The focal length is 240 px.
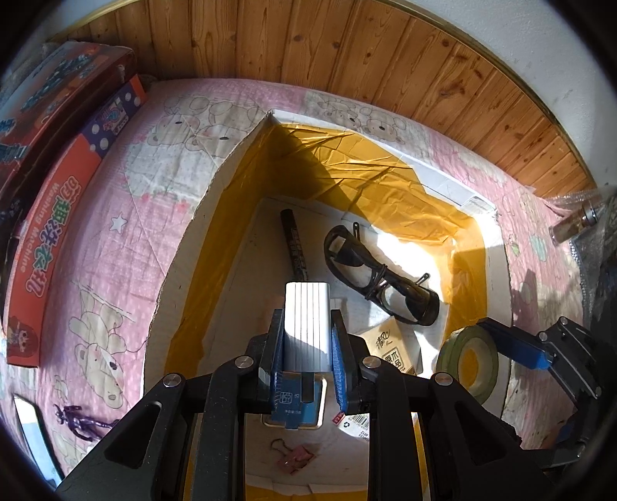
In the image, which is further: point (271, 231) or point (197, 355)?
point (271, 231)

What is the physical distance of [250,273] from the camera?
0.744ft

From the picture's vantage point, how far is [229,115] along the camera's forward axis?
0.305 m

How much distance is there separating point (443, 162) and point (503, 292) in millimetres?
316

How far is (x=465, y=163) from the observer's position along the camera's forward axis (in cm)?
38.3

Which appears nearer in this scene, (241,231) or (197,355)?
(197,355)

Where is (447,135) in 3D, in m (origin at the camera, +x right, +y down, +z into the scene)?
(0.322, -0.269, 0.417)

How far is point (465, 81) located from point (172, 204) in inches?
20.84

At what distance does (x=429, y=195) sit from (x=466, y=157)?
1.133 ft

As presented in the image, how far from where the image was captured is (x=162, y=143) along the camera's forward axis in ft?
0.874

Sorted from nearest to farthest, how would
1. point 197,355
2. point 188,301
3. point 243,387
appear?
point 243,387 < point 188,301 < point 197,355

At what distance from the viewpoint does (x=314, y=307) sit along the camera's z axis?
11.2 cm

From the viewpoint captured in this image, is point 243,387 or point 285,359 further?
point 285,359

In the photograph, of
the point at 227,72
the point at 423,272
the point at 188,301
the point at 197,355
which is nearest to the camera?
the point at 188,301

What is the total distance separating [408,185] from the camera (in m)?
0.191

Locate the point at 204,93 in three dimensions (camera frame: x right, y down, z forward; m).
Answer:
(-0.179, -0.282, 0.317)

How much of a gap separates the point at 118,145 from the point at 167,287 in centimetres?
32.6

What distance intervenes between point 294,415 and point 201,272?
12.3cm

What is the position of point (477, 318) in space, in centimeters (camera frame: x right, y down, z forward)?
(15.5, 5.8, 16.6)

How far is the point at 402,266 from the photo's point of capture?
259 mm

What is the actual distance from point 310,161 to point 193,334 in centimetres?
16.9

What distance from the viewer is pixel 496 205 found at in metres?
0.361

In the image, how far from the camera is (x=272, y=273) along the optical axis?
230 millimetres
